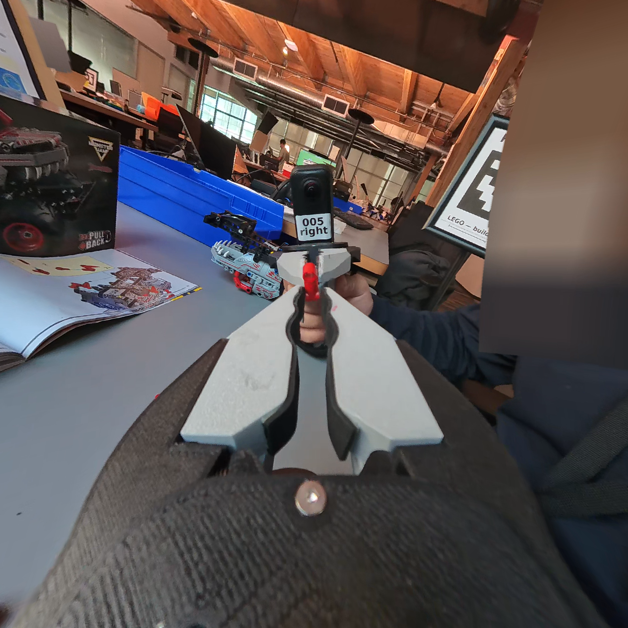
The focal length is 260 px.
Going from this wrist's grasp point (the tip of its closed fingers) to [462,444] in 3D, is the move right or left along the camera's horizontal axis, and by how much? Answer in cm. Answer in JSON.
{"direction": "right", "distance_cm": 3.6}

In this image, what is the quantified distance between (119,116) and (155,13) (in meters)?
5.881

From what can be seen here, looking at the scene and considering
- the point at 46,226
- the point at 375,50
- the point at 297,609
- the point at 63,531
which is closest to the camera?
the point at 297,609

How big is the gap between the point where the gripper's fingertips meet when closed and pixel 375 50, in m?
4.451

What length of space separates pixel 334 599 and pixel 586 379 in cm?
28.5

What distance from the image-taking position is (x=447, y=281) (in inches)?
30.61

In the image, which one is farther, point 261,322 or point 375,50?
point 375,50

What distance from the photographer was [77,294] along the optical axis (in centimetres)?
23.9

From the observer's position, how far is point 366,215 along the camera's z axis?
12.494ft

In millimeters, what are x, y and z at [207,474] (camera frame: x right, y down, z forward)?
(-23, 35, 57)

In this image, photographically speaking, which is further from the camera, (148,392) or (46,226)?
(46,226)

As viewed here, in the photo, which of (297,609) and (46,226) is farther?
(46,226)

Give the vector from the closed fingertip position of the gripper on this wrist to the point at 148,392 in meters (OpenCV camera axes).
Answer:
(-0.118, 0.071, 0.036)

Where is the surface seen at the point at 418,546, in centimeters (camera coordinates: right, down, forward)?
(1.7, 3.9, 4.4)

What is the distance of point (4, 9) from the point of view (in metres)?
0.317

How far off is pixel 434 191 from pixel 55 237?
385.8 cm

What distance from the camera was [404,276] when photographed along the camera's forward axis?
115.8cm

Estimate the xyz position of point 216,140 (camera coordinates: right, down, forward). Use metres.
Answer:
(-0.368, -0.655, 0.997)

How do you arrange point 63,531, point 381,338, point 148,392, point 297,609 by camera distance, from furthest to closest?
point 148,392 > point 63,531 > point 381,338 > point 297,609

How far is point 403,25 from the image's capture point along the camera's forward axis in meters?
3.015

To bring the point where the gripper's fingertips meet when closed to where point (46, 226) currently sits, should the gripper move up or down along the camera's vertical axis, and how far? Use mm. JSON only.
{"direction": "up", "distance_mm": 74}

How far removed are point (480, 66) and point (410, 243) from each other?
3.096 metres

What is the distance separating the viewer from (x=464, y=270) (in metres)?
4.851

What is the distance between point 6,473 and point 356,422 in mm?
173

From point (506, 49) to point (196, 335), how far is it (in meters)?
4.424

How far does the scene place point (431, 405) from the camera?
72mm

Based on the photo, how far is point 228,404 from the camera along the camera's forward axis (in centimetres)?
7.2
